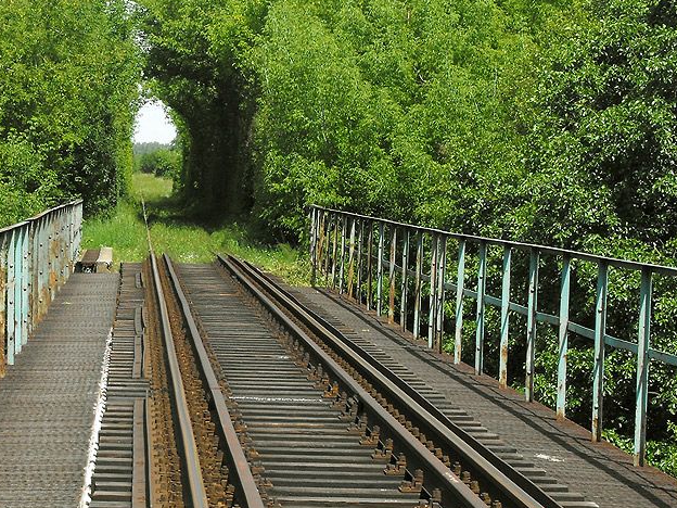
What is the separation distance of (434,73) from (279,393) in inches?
837

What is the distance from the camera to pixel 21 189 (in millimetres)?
36338

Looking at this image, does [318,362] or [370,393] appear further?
[318,362]

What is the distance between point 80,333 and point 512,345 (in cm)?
811

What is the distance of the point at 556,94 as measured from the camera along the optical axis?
77.8ft

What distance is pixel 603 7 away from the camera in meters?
24.4

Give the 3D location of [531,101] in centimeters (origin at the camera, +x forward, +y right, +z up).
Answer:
(2522, 340, 270)

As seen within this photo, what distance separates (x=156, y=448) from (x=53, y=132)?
32.4m

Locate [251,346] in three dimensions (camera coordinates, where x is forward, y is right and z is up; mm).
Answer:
(15472, -979, -1041)

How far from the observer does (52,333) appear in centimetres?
1655

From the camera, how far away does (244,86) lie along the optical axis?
51680 millimetres

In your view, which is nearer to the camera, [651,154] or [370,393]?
[370,393]

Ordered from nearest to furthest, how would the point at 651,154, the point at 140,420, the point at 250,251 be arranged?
the point at 140,420 → the point at 651,154 → the point at 250,251

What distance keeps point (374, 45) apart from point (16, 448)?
25.3 meters

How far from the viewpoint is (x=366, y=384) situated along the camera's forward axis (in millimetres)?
12257

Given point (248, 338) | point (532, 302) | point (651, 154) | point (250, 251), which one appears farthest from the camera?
point (250, 251)

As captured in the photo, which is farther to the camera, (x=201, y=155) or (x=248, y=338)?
(x=201, y=155)

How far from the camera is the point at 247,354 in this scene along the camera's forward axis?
14732 millimetres

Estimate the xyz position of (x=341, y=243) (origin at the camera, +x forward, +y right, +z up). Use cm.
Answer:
(2578, 4, 19)

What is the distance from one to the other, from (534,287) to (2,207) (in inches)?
837

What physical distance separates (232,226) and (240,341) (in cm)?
3139

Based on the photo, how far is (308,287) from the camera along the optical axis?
2651 cm

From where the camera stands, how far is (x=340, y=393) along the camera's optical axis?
11.8 metres
